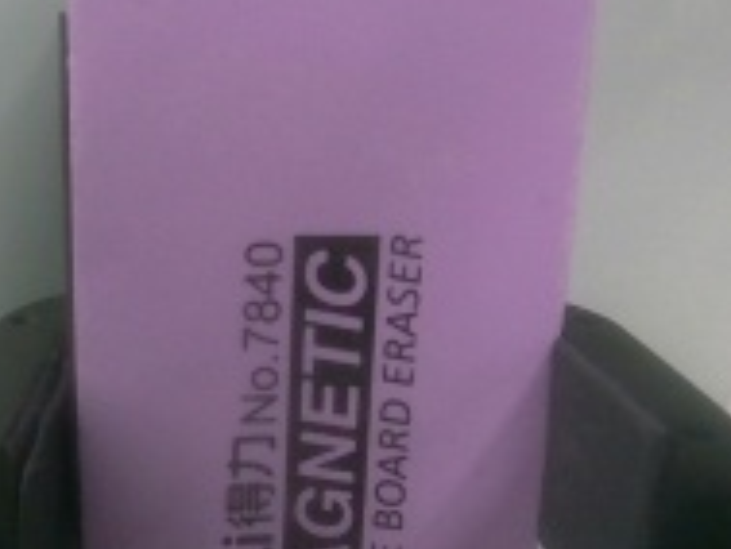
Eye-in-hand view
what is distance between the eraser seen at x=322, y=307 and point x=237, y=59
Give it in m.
0.024 m
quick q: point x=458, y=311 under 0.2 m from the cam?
yep
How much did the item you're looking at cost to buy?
I can't tell its price from this photo.
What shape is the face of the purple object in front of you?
Rectangular
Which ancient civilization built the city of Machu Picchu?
The Inca
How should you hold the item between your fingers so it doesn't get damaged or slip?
Grip it by its opposite sides, firmly enough to stop it slipping but without crushing it.
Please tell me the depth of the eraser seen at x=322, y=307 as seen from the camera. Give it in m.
0.078 m
